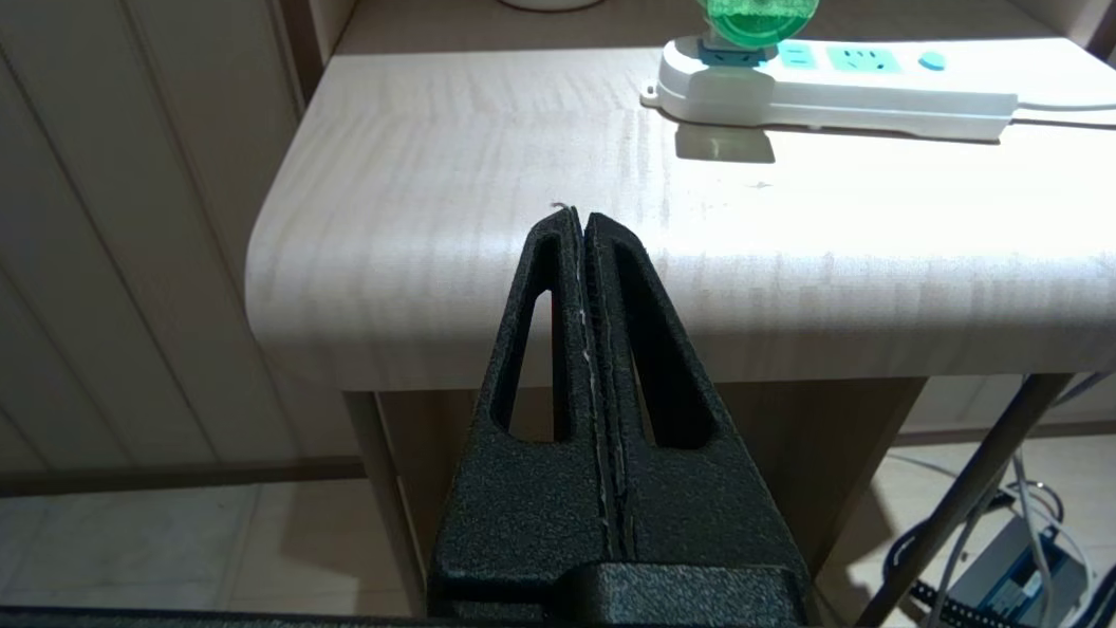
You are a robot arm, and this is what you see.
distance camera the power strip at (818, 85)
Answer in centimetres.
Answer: The power strip at (818, 85) has a depth from the camera of 33.4 centimetres.
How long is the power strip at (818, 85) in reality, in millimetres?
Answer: Judging from the image, the power strip at (818, 85) is about 168 millimetres long.
